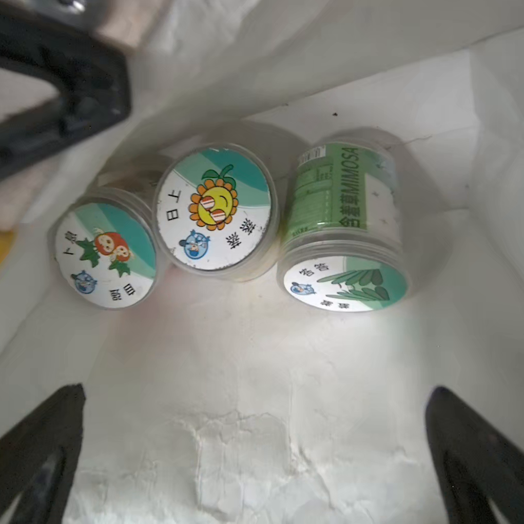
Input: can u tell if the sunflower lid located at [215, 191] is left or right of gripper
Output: left
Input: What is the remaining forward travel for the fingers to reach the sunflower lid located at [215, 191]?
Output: 12.9cm
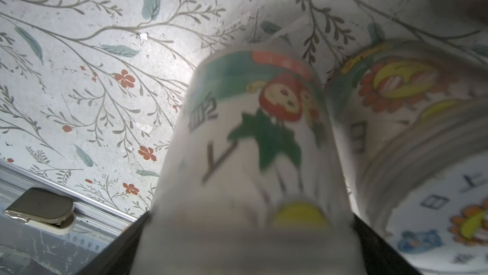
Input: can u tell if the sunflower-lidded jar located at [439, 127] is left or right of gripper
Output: right
